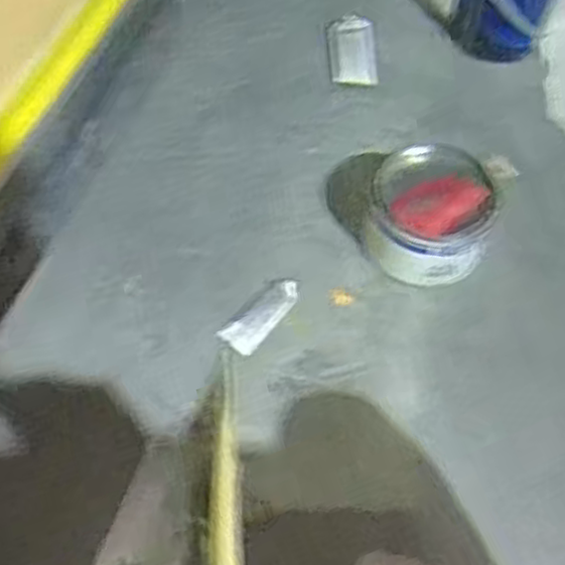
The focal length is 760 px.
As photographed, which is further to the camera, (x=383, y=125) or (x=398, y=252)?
(x=383, y=125)

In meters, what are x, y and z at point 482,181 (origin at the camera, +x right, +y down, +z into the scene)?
(0.231, -0.116, 0.894)

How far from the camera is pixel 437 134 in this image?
1022 millimetres

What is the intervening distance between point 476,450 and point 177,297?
1.346ft

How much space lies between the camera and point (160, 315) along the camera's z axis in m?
0.918

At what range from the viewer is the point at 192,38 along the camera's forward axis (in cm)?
114.8

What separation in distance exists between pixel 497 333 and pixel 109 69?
1.871 ft

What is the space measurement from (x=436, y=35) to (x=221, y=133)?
1.297ft

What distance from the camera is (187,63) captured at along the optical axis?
1.122 meters

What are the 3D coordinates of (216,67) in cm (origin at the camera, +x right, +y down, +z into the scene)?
(-9.9, -31.6, 114.0)

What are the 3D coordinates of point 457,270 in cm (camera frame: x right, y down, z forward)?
(21.0, -1.4, 92.3)

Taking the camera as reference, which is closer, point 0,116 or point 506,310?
point 0,116

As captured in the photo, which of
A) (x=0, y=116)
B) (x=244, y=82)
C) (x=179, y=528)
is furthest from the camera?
(x=244, y=82)

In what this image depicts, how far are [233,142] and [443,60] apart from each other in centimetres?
37.4

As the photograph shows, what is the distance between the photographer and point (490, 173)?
953 mm

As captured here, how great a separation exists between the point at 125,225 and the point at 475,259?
454 mm

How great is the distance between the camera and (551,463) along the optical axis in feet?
2.898

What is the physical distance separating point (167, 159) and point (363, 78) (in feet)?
1.041

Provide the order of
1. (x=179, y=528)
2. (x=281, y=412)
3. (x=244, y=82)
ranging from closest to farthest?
(x=179, y=528) < (x=281, y=412) < (x=244, y=82)

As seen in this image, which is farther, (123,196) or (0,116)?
(123,196)

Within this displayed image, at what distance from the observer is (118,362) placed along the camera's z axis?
2.770 feet

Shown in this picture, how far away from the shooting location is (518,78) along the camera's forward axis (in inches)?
42.10

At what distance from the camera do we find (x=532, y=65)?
3.468 ft
